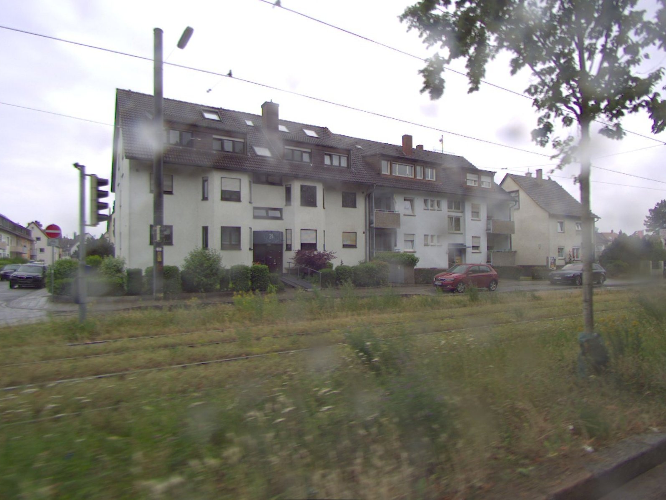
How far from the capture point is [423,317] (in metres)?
9.80

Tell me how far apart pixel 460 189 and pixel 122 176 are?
2539 centimetres

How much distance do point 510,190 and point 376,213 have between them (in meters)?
23.2

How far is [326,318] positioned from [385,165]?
942 inches

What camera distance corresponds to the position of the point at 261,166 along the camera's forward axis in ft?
80.8

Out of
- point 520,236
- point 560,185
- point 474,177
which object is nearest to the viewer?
point 474,177

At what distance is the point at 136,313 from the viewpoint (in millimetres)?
10135

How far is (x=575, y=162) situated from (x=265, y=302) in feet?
29.5

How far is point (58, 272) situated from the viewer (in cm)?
1906

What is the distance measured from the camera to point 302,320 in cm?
932

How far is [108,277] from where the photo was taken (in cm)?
1720

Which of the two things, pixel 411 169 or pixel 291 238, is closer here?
pixel 291 238

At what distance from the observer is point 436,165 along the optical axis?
34.6 meters

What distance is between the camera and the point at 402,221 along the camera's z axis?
105 ft

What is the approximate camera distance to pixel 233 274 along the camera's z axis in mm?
19706

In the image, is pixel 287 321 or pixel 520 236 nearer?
pixel 287 321

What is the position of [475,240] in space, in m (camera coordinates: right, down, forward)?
(12.62, -0.83, 36.50)

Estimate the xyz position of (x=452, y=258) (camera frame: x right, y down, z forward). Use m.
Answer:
(10.19, 0.72, 35.34)

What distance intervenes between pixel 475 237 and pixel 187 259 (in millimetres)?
26335

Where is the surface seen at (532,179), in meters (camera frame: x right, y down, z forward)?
(22.37, -7.60, 46.61)

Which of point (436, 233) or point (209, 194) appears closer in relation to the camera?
point (209, 194)

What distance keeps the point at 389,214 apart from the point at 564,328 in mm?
23497

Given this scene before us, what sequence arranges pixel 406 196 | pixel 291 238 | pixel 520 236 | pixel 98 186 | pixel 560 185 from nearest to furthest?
pixel 98 186 → pixel 291 238 → pixel 406 196 → pixel 520 236 → pixel 560 185
